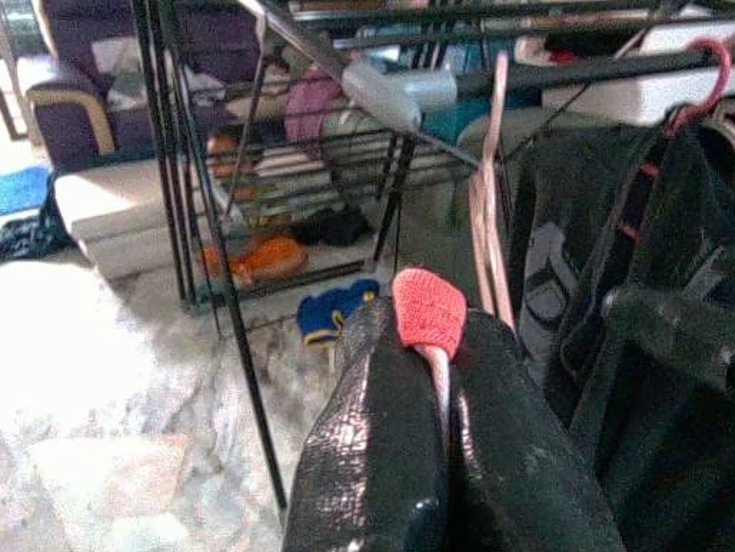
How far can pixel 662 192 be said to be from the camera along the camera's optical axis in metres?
0.510

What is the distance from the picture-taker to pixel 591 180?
22.19 inches

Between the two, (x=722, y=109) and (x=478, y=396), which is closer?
(x=478, y=396)

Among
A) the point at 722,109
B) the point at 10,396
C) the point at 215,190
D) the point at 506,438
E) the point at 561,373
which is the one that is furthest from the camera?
the point at 10,396

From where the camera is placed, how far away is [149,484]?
1.096 meters

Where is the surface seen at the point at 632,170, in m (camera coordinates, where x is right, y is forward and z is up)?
(0.241, 0.524, 0.095)

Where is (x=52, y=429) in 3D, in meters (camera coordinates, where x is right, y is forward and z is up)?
(-0.657, 1.218, -0.321)

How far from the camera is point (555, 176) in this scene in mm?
592

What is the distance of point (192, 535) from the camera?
1003 mm

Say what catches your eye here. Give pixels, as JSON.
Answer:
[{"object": "dark garment", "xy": [592, 311]}]

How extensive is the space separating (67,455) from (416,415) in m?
1.296

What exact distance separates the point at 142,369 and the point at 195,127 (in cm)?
70.1

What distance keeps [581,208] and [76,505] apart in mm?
1009

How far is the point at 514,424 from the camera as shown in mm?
65

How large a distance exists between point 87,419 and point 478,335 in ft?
4.412

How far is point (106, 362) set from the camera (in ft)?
4.625

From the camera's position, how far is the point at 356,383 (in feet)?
0.228
